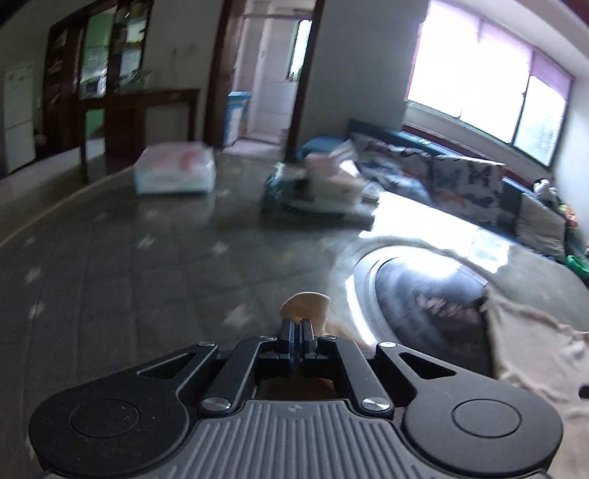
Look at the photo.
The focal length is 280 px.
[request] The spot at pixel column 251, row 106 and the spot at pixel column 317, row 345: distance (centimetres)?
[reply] 462 cm
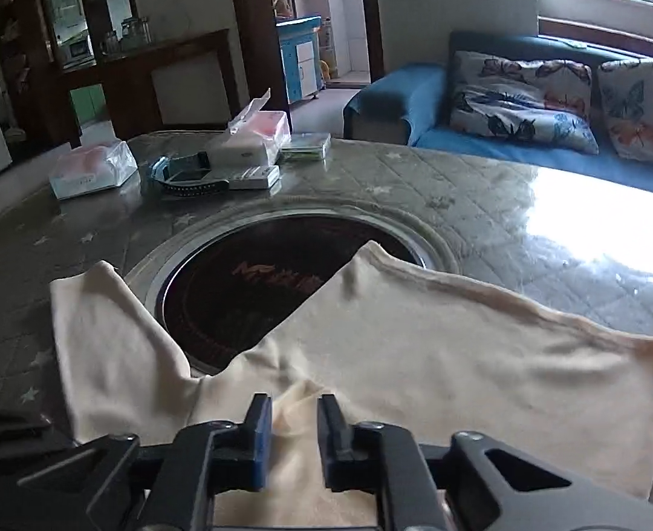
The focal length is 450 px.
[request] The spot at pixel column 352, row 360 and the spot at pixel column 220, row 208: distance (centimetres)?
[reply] 30 cm
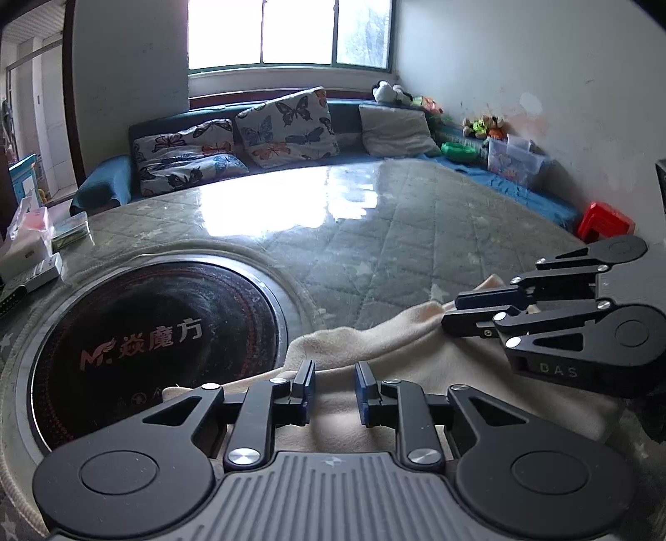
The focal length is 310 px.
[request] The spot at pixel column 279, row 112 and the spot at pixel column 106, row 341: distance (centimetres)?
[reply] 188 cm
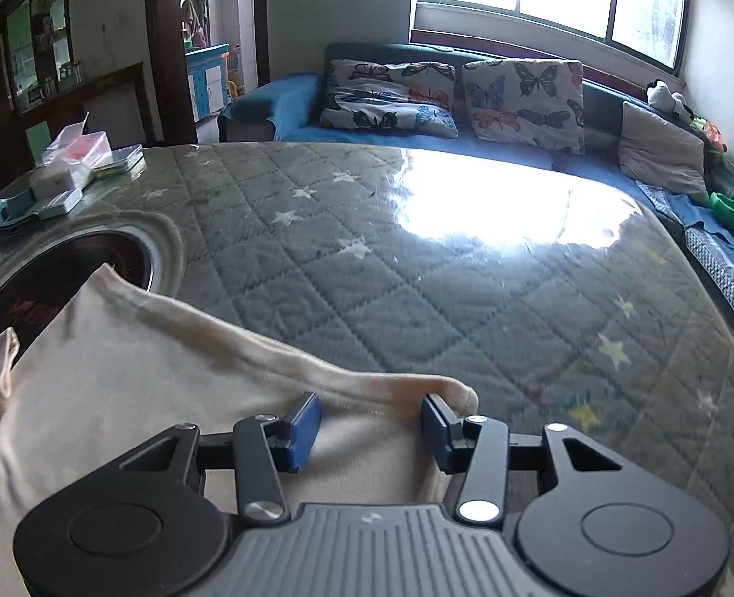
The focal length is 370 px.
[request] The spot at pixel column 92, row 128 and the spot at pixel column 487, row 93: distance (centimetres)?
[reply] 250 cm
